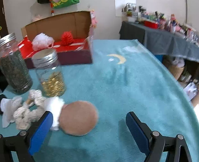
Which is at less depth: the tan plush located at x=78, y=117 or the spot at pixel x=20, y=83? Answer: The tan plush located at x=78, y=117
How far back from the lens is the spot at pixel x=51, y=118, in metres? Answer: 0.103 metres
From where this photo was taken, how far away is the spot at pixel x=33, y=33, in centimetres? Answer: 39.1 centimetres
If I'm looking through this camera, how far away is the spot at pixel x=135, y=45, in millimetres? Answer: 373 millimetres
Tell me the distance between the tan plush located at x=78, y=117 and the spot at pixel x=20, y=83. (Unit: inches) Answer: 5.8 inches
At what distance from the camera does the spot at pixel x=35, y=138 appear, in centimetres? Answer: 5.8 centimetres
